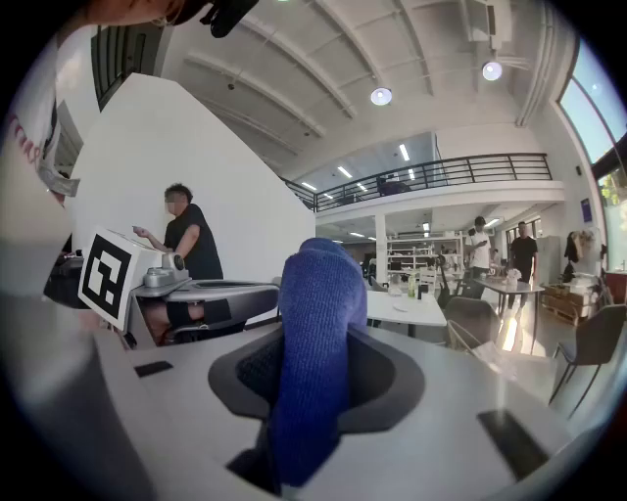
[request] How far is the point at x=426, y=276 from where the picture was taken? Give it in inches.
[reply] 104.3 inches
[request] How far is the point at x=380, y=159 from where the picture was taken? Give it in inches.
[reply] 226.2 inches
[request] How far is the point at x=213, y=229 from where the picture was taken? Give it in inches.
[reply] 63.1 inches
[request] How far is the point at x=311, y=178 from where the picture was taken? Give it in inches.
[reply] 302.2 inches
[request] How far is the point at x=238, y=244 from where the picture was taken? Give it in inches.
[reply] 73.9 inches
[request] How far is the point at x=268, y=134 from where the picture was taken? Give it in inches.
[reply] 197.8 inches
